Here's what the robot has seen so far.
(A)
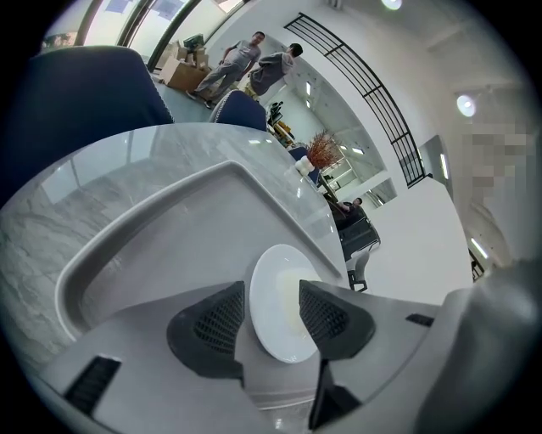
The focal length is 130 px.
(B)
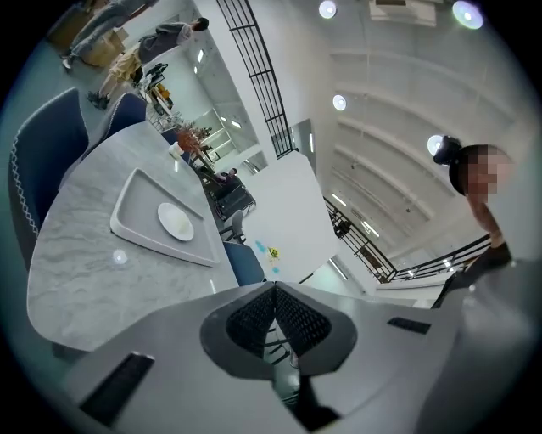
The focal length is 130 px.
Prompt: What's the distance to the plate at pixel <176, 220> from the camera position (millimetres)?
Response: 384

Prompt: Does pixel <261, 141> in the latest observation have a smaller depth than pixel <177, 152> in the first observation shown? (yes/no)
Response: No

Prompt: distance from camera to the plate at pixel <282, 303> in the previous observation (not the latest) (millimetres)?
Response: 126

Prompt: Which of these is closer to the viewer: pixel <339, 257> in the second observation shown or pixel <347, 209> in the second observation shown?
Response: pixel <339, 257> in the second observation shown

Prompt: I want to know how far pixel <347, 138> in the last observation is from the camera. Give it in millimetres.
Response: 4201

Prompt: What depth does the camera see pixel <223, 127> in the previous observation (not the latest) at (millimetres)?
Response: 289

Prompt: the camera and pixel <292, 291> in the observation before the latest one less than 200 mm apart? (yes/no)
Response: Yes

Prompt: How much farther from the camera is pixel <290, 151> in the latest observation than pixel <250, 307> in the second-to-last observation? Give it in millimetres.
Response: 4737

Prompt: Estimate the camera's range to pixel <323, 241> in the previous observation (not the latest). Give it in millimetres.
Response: 379

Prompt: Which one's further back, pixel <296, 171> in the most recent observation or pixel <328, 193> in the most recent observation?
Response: pixel <328, 193> in the most recent observation

